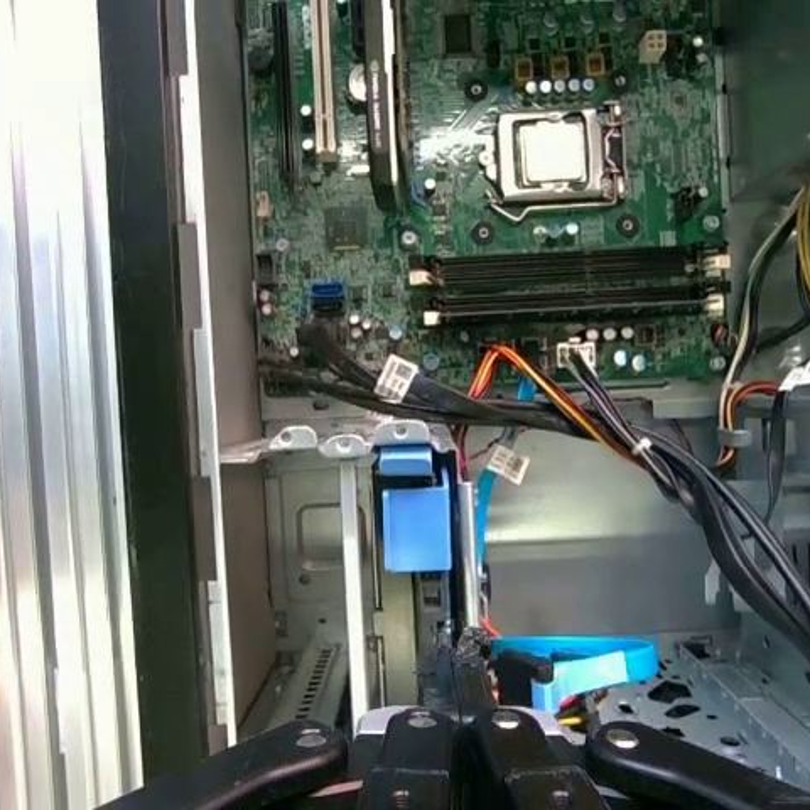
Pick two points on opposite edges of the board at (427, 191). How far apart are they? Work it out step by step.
Physical size ≈ 24.2 cm
Edges: (253, 195), (721, 185)
Apparent size = √((721 − 253)² + (195 − 185)²) = 468 px
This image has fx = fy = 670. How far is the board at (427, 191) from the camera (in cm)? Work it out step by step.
Depth = focal length × physical size / apparent size = 670 × 24.2 / 468 = 34.6 cm
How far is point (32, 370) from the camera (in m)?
0.369
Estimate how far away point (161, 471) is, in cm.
19.4
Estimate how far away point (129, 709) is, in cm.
37.3
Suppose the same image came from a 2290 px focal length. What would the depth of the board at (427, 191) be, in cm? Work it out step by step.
Depth = focal length × physical size / apparent size = 2290 × 24.2 / 468 = 118.4 cm
